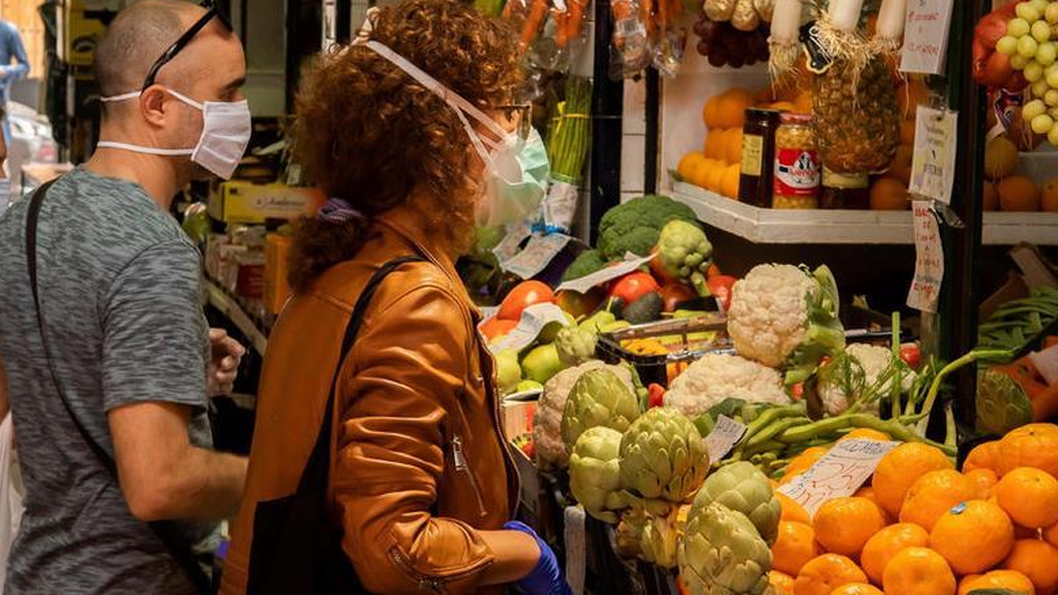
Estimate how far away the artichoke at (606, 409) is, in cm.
277.9
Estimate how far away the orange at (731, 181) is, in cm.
424.6
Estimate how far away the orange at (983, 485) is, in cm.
227.9
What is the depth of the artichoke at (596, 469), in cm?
256.6
